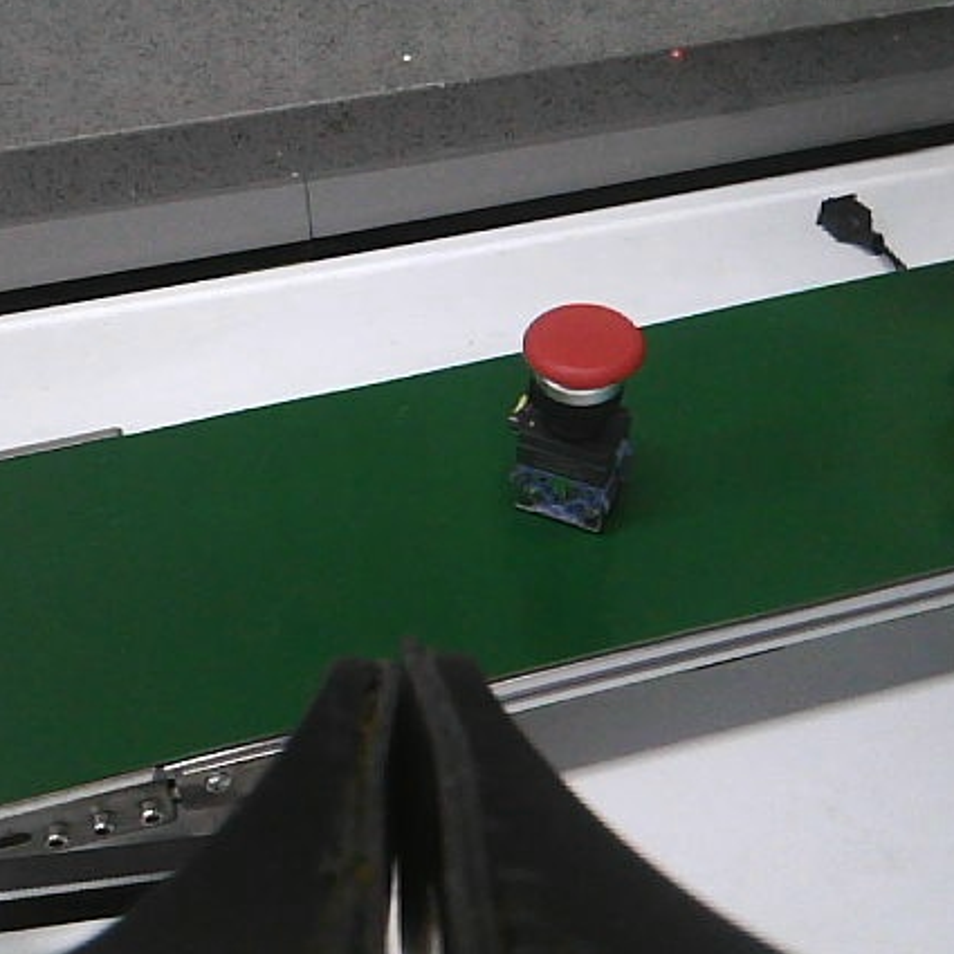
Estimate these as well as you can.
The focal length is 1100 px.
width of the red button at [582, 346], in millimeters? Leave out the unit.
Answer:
37
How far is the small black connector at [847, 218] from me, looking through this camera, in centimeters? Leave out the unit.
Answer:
60.7
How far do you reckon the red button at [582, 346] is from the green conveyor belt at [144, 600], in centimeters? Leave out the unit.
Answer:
17.2
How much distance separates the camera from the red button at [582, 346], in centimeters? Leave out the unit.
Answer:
34.7
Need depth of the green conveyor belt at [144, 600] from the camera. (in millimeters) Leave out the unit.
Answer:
384
